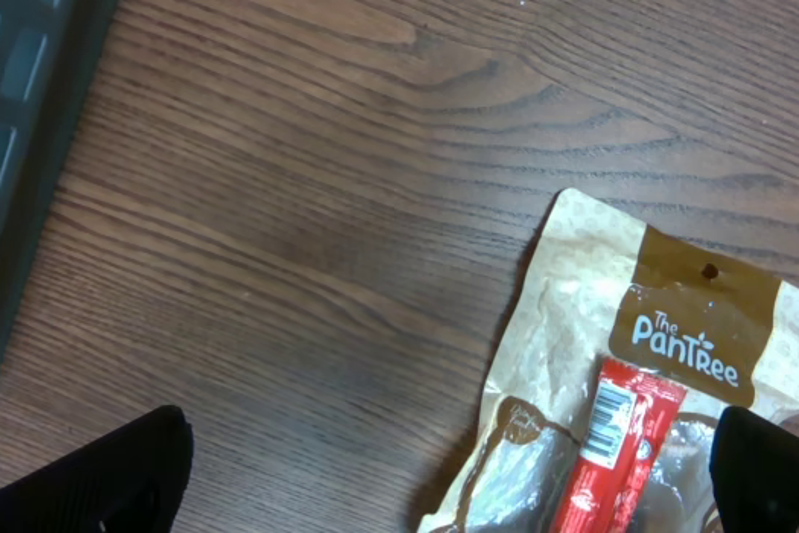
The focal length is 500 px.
### Cropping in from just one edge, from which edge, top or bottom, would the snack pouch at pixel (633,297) survive longer than the barcode? Answer in JSON.
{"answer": "bottom"}

### Want the barcode farther from the image centre? Push it from which side, right or left? Answer in JSON.
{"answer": "left"}

